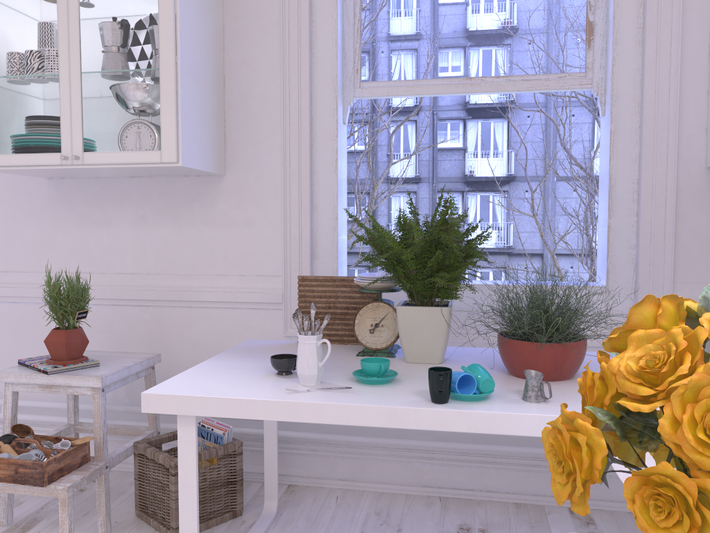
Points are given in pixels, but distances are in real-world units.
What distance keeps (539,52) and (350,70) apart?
29.3 inches

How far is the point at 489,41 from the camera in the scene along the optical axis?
95.2 inches

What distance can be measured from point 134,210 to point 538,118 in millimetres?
3978

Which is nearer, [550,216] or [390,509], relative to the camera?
[390,509]

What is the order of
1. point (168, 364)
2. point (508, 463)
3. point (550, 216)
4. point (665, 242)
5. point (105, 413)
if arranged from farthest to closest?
point (550, 216) > point (168, 364) > point (508, 463) > point (665, 242) > point (105, 413)

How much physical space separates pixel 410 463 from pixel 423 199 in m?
3.56

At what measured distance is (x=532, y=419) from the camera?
1.34 metres

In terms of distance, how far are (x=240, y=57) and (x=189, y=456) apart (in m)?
1.60

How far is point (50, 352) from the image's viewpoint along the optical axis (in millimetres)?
2121

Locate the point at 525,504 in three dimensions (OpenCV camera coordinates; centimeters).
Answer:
(63, 88, 228)

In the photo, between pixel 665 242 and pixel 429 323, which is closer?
pixel 429 323

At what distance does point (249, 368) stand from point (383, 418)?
1.73 ft

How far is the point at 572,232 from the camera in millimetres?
5451

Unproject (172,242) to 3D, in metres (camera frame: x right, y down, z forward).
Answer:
(-0.76, -0.10, 2.56)

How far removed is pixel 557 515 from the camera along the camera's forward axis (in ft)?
7.20

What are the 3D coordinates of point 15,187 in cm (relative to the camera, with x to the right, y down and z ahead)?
(-148, -35, 268)

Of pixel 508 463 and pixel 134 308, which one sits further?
pixel 134 308

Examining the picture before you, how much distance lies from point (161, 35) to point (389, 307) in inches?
47.5

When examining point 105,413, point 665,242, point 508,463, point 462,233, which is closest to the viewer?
point 462,233

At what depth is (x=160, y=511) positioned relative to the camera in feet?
7.13

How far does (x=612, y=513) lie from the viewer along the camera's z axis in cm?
221

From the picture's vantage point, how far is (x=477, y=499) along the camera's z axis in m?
2.31

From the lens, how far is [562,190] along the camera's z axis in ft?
17.9
